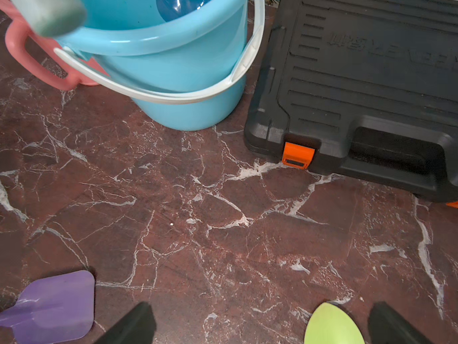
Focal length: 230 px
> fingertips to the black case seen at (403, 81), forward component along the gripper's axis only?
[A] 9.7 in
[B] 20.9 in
[A]
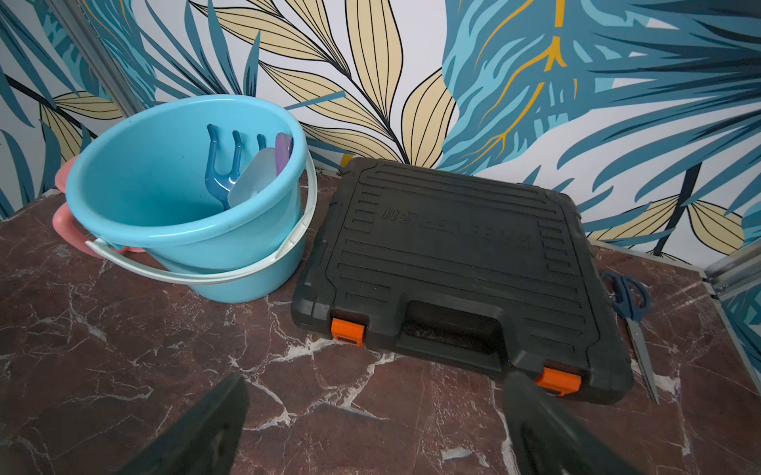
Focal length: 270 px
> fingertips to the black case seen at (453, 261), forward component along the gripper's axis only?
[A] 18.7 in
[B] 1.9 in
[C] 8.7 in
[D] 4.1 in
[C]
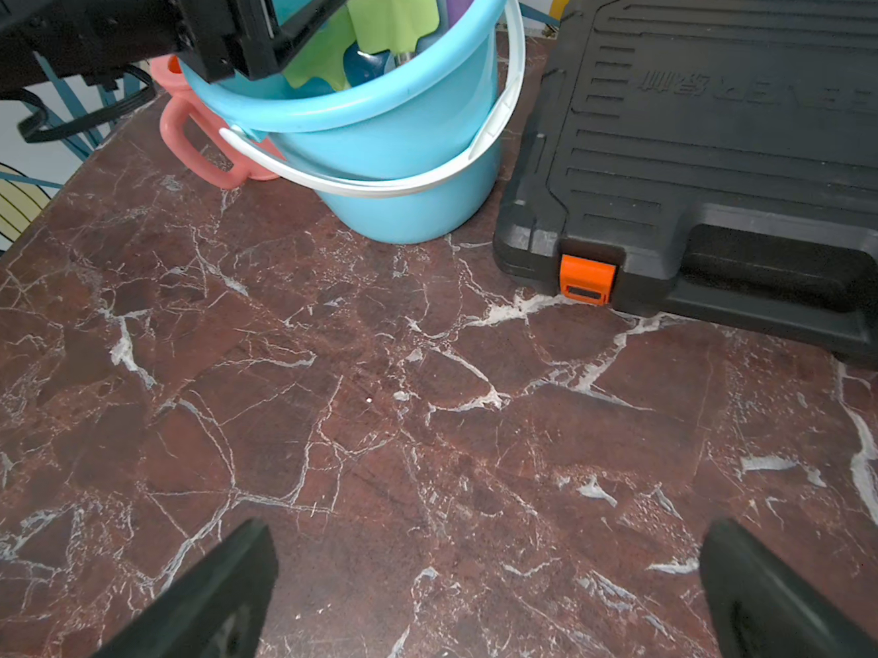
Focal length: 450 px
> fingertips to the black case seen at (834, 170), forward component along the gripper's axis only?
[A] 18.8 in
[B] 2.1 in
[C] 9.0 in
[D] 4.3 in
[C]
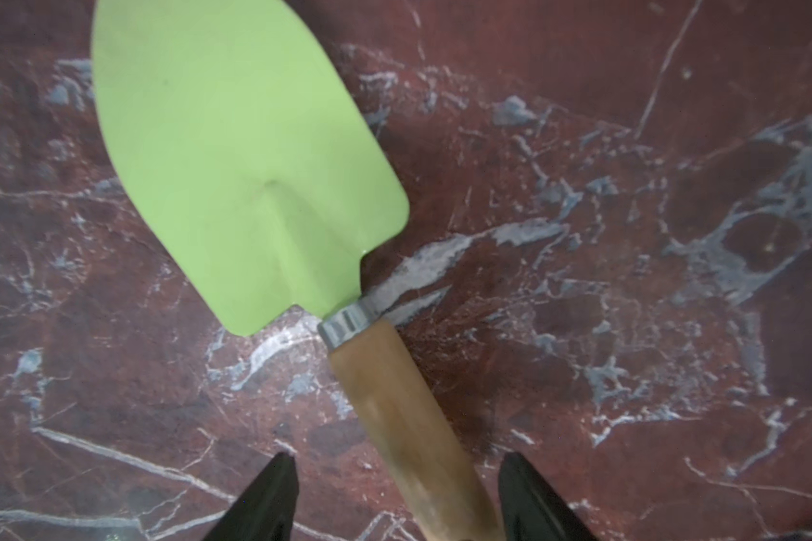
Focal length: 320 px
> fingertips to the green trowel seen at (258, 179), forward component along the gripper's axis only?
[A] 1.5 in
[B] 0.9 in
[A]
